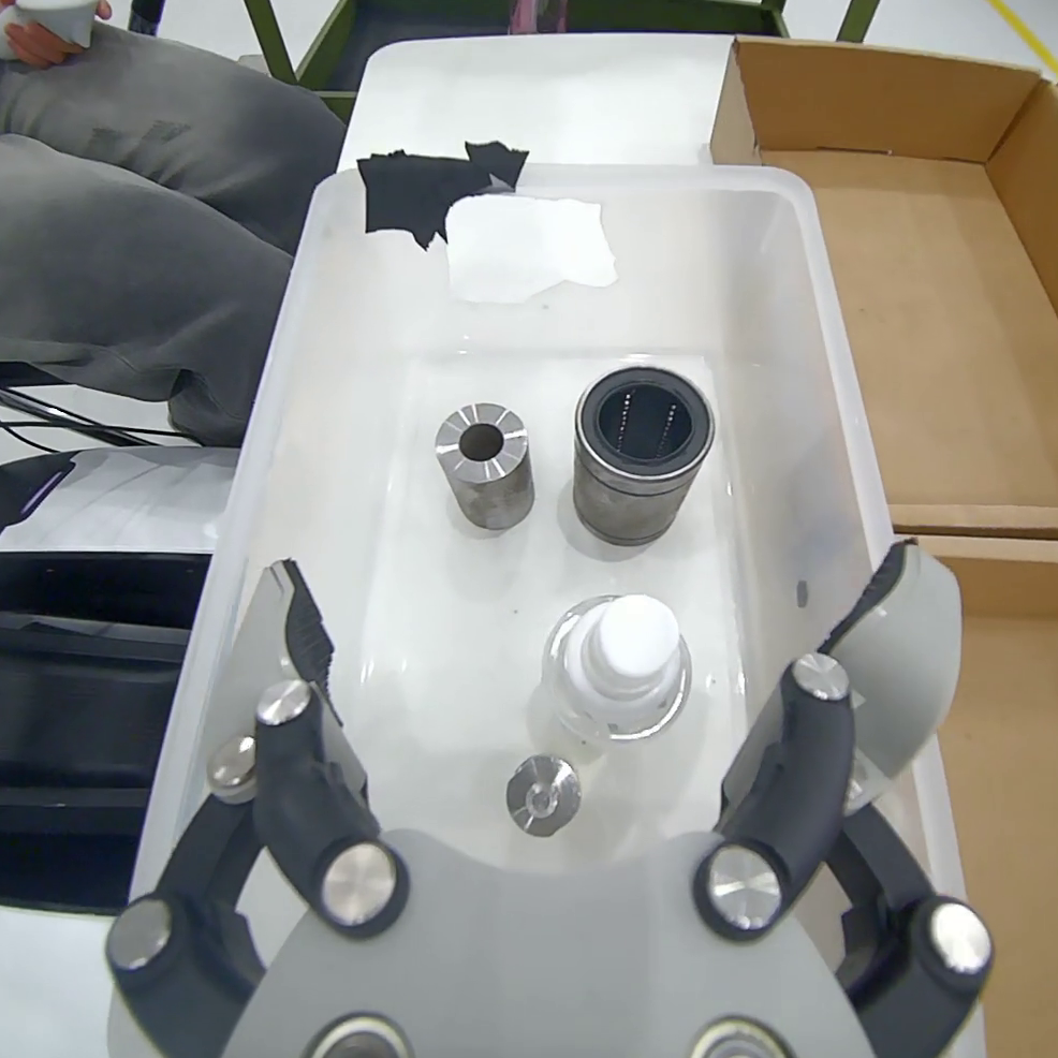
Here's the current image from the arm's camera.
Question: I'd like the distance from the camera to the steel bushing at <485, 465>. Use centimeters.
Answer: It's 20.8 cm away.

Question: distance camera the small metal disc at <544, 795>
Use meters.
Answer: The camera is 0.165 m from the small metal disc at <544, 795>.

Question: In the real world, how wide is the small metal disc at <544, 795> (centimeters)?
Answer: It's about 2.4 cm across.

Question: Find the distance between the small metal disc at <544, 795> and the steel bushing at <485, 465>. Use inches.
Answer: About 4.8 in, straight-line.

